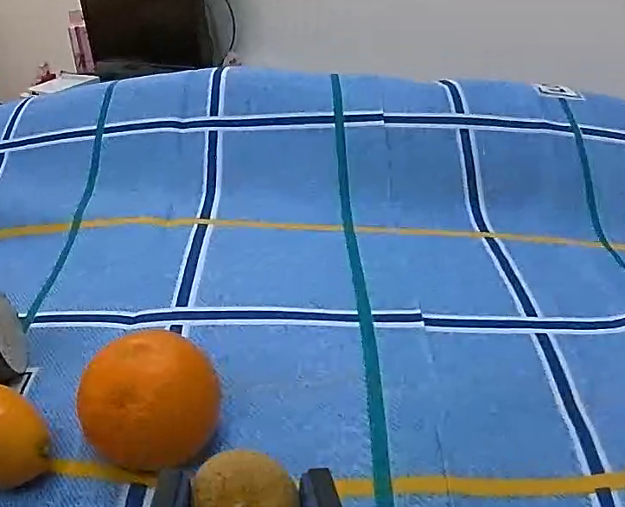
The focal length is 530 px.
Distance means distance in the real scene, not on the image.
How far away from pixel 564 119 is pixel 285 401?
0.854 feet

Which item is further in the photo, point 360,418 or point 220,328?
point 220,328

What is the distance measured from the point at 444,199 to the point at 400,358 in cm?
13.5

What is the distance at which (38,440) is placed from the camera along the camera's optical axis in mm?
145

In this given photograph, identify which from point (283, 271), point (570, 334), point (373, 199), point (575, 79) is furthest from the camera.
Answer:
point (575, 79)

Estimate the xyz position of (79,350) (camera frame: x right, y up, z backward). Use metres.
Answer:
(-0.099, -0.039, -0.207)

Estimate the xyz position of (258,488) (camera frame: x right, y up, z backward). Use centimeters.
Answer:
(-1.1, -4.9, -10.4)

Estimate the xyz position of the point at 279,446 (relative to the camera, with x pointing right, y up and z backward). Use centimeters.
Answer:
(-1.0, -6.2, -16.3)

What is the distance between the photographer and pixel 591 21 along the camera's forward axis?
3.228ft

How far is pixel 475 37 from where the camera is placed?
3.944ft

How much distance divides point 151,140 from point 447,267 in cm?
19.8

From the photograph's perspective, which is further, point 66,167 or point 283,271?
point 66,167

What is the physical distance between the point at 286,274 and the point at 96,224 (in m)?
0.124

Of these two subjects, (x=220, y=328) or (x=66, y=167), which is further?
(x=66, y=167)

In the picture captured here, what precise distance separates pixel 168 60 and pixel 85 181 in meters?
1.662

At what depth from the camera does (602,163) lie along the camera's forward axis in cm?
30.0

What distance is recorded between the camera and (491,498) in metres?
0.144

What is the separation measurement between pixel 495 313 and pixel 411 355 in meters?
0.050

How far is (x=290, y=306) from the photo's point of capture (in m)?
0.225

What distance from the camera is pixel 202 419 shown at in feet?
0.502

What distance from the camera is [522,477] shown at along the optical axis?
0.150 metres

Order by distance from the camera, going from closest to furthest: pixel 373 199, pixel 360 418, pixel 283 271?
pixel 360 418 → pixel 283 271 → pixel 373 199

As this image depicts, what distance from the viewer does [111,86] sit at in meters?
0.351
